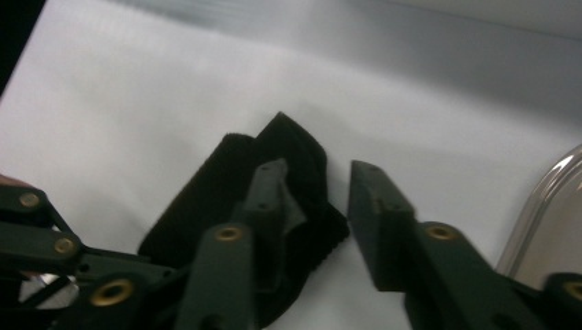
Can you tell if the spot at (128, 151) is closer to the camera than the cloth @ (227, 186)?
No.
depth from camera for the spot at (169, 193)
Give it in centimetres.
The estimated depth of the spot at (169, 193) from the camera is 18.0cm.
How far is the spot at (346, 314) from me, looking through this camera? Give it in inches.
The z-distance from the camera to the spot at (346, 314) is 4.7in.
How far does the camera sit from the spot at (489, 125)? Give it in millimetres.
The distance from the camera to the spot at (489, 125) is 111mm.
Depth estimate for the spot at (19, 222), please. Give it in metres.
The distance from the camera to the spot at (19, 222) is 0.101m.
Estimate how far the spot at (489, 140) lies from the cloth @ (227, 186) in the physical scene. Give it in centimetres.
The actual distance between the cloth @ (227, 186) and the spot at (489, 140) is close to 10.3cm.
